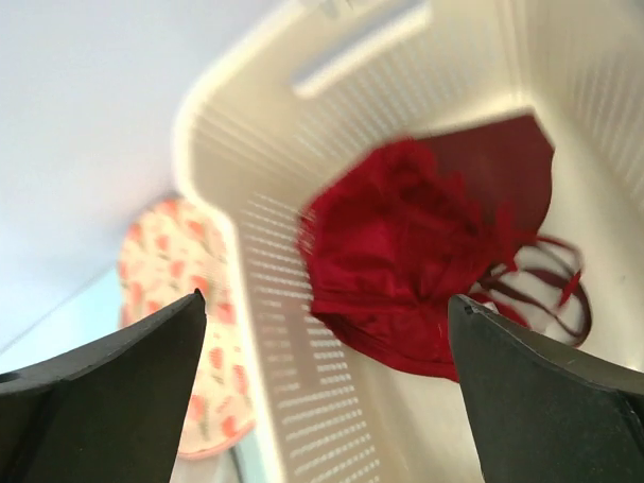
[request] Tell me the gap between the fingertips and the basket @ (325, 84).
[reply] 9.0 in
